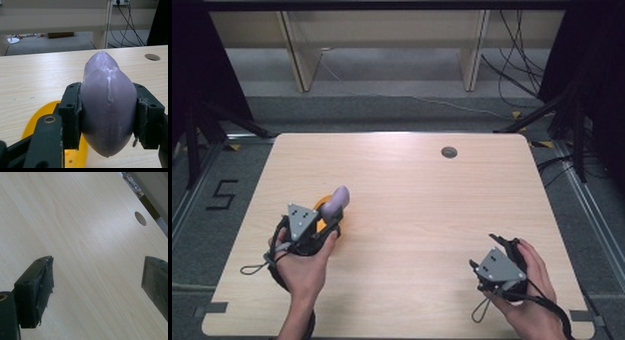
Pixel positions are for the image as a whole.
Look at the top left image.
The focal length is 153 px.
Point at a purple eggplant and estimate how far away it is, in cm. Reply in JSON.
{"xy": [107, 105], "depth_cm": 7.4}
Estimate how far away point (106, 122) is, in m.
0.075
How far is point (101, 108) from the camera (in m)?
0.076
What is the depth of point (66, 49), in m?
2.309
